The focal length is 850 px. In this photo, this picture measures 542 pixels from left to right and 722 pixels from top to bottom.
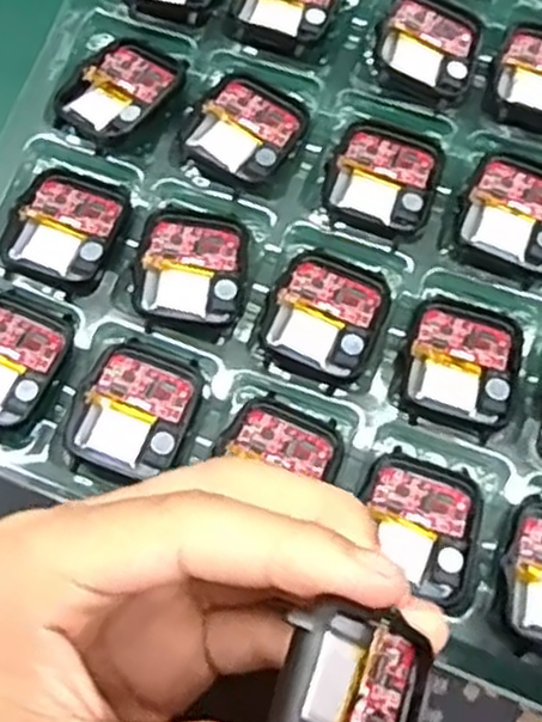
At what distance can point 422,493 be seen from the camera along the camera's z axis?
281 millimetres

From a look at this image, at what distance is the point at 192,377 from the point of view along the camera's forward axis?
0.290 meters

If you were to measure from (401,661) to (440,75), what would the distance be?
0.203m

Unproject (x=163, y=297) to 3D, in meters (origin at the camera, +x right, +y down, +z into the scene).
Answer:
(-0.037, -0.022, 0.288)

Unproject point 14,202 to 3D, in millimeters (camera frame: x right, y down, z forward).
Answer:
(-91, -56, 295)

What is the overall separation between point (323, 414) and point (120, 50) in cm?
15.4

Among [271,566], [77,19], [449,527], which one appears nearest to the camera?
[271,566]

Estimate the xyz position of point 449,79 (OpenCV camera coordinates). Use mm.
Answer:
(64, -102, 302)

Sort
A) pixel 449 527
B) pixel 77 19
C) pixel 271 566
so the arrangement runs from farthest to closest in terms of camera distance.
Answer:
pixel 77 19 > pixel 449 527 > pixel 271 566

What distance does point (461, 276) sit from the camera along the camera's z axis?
0.958 feet

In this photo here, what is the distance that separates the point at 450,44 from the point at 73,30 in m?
0.140

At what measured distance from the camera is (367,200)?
0.293 m

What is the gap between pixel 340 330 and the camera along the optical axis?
0.288 meters

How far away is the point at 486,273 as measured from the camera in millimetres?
290

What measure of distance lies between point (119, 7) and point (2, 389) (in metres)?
0.148

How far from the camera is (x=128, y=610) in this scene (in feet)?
0.701

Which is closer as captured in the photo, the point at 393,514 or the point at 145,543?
the point at 145,543

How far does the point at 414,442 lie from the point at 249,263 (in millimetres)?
84

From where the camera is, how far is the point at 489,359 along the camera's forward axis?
28.7cm

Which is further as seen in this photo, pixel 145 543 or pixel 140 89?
pixel 140 89

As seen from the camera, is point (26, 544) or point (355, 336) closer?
point (26, 544)

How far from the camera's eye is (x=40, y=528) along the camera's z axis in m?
0.188

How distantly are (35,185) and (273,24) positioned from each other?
106 millimetres
